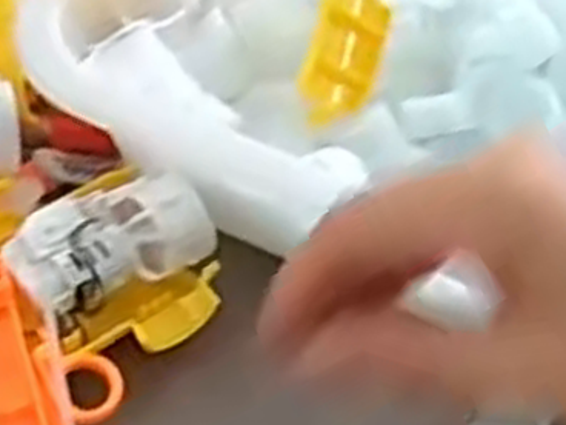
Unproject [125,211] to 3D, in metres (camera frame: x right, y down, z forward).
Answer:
(-0.058, 0.000, 0.428)

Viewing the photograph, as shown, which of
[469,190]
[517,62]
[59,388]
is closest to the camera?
[469,190]

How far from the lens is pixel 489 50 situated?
46.8 cm

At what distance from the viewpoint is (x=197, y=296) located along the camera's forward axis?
42.7 centimetres

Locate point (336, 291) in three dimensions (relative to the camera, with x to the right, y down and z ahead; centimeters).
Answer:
(1.3, 2.0, 28.8)

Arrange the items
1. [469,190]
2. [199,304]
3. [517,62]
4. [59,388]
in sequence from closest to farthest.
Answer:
[469,190], [59,388], [199,304], [517,62]

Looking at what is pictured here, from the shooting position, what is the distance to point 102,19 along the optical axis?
1.474ft

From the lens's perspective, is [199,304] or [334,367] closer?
[334,367]

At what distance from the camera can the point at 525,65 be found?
468 millimetres

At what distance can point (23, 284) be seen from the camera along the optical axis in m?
0.41

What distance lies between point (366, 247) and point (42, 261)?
6.52 inches

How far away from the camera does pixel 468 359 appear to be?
0.28m

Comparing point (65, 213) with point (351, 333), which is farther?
point (65, 213)

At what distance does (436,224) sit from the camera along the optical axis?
0.899 feet

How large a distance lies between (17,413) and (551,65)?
24.8 centimetres

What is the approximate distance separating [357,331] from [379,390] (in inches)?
0.61

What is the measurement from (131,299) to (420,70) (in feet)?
0.49

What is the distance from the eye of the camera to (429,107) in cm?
45.3

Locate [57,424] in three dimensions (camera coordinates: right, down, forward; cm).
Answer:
(-7.3, 6.9, 38.1)

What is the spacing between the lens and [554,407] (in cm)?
26.8

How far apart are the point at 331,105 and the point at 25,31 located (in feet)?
0.39
